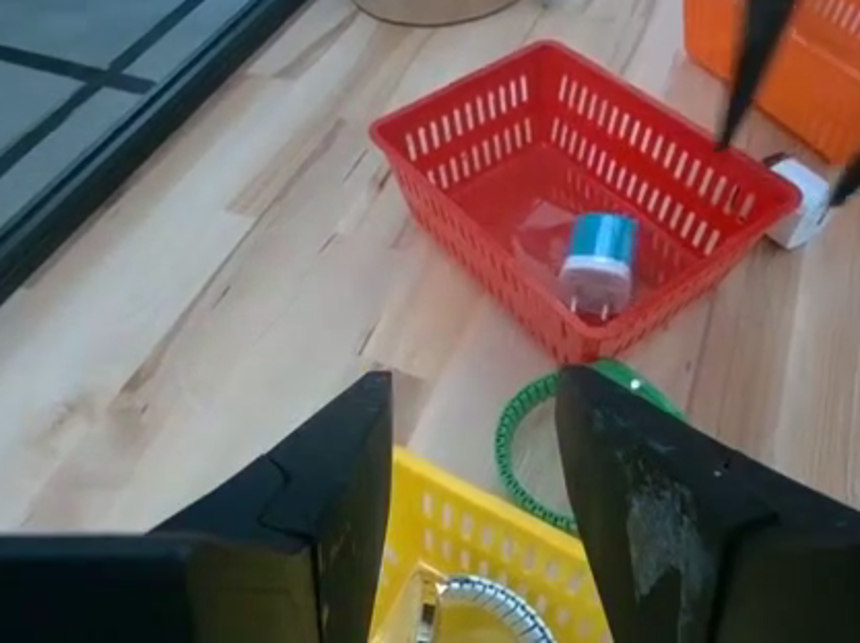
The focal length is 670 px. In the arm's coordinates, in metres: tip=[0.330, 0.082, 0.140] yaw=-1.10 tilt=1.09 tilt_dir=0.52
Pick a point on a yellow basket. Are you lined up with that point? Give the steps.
Yellow basket: pixel (467, 563)
Going straight down, the gripper lands at: (500, 617)
Offset right in the picture ≈ -0.009 m
Offset up in the picture ≈ 0.016 m
Picture right, in the arm's axes = (cos(yaw), sin(yaw)) = (cos(-1.10), sin(-1.10)) = (0.454, -0.891)
Picture up, in the arm's axes = (-sin(yaw), cos(yaw)) = (0.891, 0.454)
Move = offset right * picture right + offset up * picture up = -0.009 * (0.454, -0.891) + 0.016 * (0.891, 0.454) = (0.010, 0.015) m
New position = tip + move = (0.330, 0.082) + (0.010, 0.015) = (0.340, 0.097) m
Distance to move = sqrt(0.010^2 + 0.015^2) = 0.018 m
Lined up (within 0.02 m)? 0.018 < 0.02, so yes
